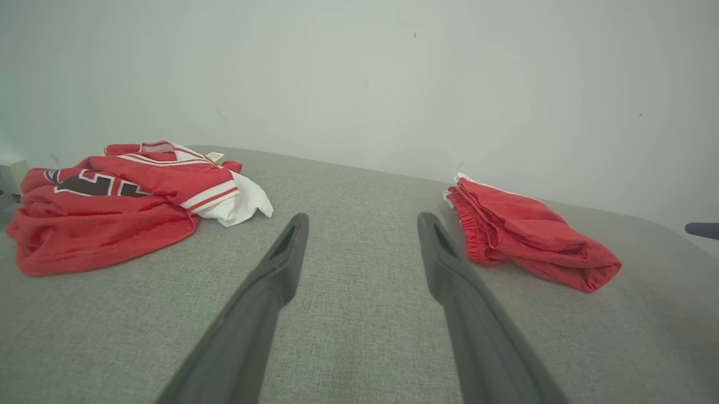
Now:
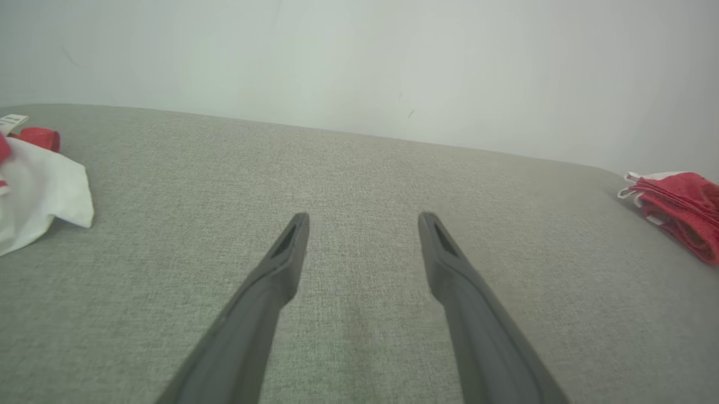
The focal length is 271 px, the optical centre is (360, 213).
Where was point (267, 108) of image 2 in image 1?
[348, 155]
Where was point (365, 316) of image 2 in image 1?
[426, 281]
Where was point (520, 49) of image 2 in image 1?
[559, 113]
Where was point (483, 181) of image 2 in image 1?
hidden
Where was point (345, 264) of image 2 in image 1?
[414, 253]
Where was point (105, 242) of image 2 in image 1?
[280, 225]
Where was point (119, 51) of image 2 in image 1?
[254, 113]
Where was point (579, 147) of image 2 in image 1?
[627, 199]
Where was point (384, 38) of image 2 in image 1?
[442, 107]
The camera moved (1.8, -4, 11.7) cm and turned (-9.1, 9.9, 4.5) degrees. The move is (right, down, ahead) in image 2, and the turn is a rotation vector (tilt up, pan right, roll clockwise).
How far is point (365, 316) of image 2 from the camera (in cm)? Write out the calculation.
In image 1: (426, 281)
Lens distortion: small
Without the rotation = (426, 281) rotated by (9.1, -9.9, -4.5) degrees = (380, 232)
Shift in y = 232 − 316 = -84 px
Pixels from centre = 232 − 213 = 19 px
Depth = (focal length × move down − pixels from centre × move ahead) ÷ shift = (271 × (-4) − 19 × 11.7) ÷ (-84) = (-1084 − 222.3) ÷ (-84) = -1306.3 ÷ (-84) = 15.6 cm
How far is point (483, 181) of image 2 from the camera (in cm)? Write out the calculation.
In image 1: hidden, so can't triangulate
Estimated depth ≈ 32.4 cm
